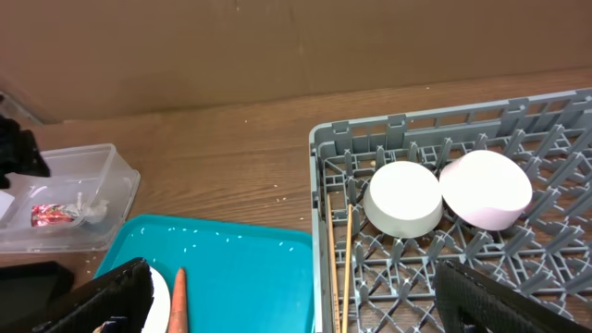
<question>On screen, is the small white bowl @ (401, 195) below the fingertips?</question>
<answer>no</answer>
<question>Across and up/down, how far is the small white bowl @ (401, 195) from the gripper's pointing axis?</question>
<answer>right 15.2 centimetres, then down 14.5 centimetres</answer>
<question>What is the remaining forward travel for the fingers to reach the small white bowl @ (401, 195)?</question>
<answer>30.0 centimetres</answer>
